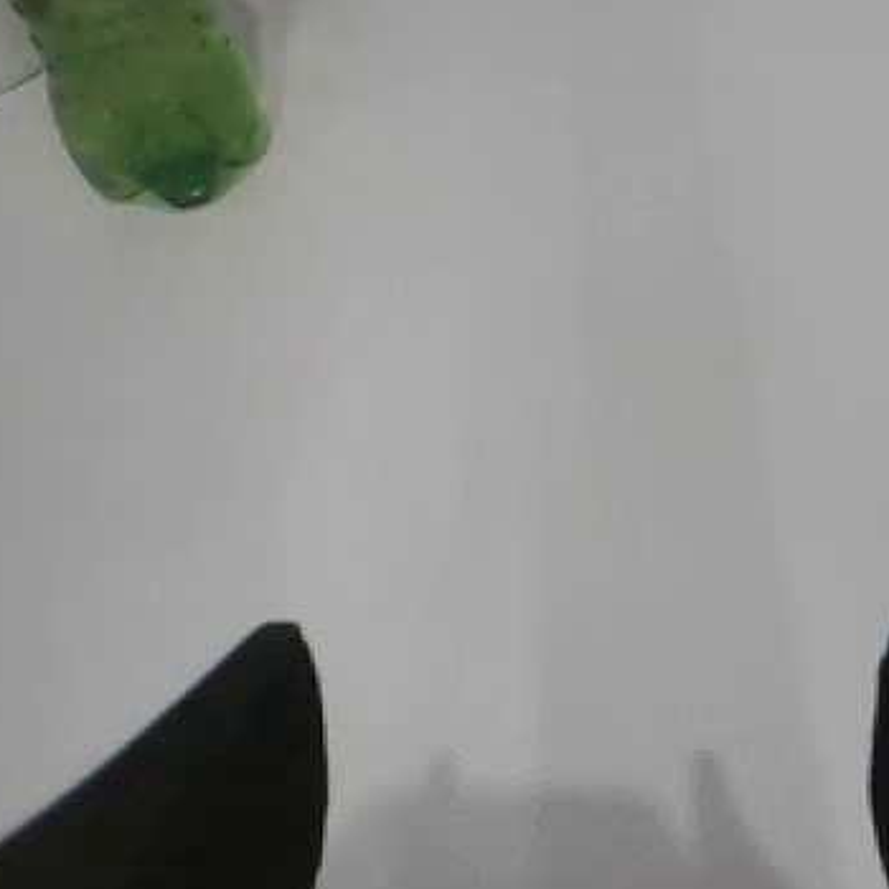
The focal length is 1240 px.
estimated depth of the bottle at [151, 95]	36 cm
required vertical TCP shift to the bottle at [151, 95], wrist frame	up: 2 cm
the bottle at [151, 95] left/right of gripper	left
